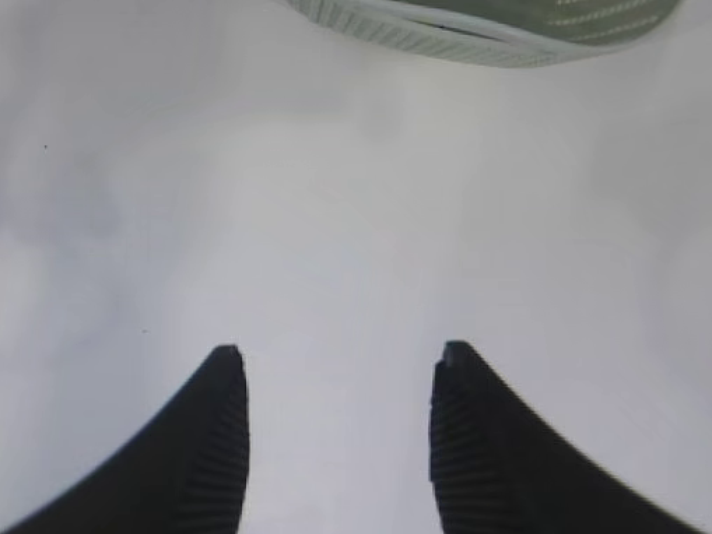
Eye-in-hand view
- estimated depth of the basket located at (483, 23): 8 inches.
- further back: point (596, 526) or point (336, 78): Point (336, 78).
- point (634, 154) observed depth: 13 inches.
